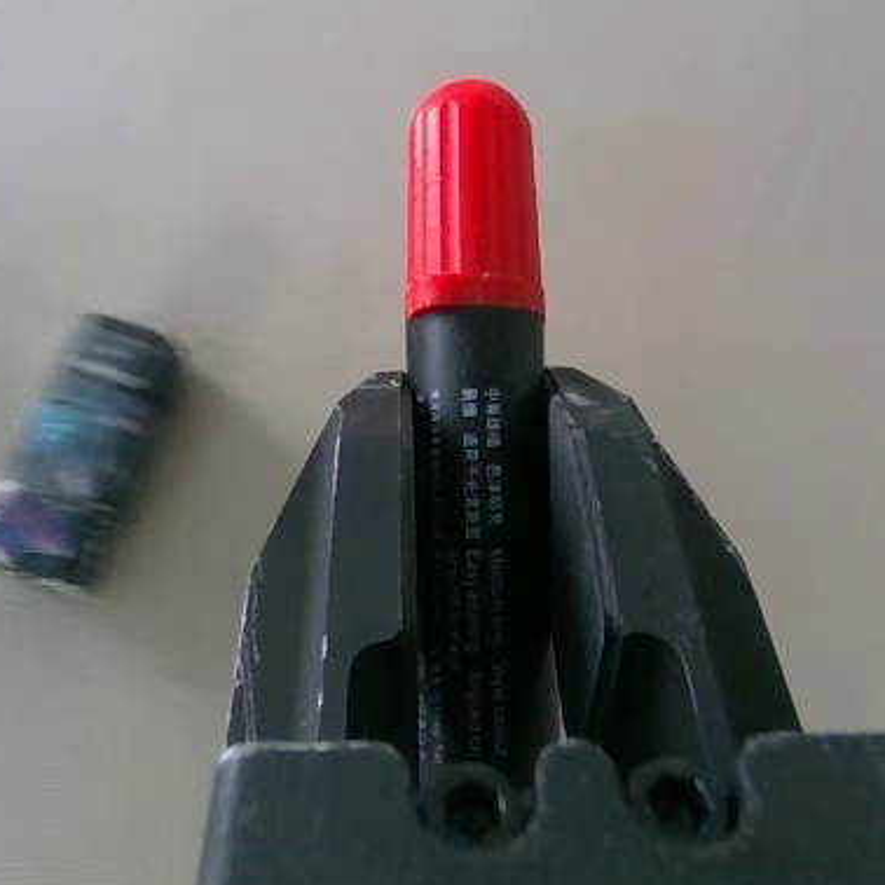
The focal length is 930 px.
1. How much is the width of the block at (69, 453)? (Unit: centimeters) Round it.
2 cm
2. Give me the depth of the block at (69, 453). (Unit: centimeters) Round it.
14 cm
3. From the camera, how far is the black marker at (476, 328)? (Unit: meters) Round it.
0.11 m
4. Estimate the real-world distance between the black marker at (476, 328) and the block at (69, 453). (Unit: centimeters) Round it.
7 cm
